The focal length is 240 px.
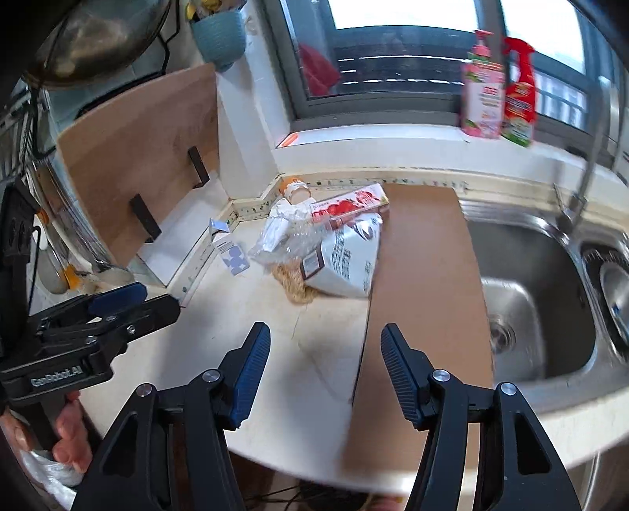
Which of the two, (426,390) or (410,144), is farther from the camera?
(410,144)

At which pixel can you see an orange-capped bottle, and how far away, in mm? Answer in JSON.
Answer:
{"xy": [295, 193], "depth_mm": 546}

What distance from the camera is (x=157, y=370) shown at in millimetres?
306

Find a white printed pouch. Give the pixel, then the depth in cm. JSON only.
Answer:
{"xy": [346, 260], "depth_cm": 32.1}

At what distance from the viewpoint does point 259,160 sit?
0.550 meters

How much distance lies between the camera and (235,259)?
0.419 metres

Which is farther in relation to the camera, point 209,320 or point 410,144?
point 410,144

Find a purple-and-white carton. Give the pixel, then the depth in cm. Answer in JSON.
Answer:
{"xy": [232, 252], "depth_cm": 40.9}

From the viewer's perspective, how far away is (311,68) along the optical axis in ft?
1.786

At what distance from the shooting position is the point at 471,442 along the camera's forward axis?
17.2 cm

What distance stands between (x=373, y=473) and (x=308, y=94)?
0.862 meters

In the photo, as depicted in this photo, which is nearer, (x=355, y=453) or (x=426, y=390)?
(x=426, y=390)

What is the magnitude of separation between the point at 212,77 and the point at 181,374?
553mm

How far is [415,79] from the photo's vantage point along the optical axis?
52.1cm

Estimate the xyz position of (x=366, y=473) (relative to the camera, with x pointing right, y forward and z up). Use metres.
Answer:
(0.047, 0.181, -0.214)

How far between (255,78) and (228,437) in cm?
70.0

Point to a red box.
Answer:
[346,206]

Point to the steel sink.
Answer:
(531, 295)

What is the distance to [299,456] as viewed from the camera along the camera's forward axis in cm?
20.9

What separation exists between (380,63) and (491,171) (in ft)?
1.467

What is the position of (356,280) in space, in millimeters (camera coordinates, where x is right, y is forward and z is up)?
(46, 325, -17)

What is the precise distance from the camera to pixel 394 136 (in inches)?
20.08

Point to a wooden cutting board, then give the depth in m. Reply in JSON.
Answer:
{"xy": [138, 146], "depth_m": 0.267}
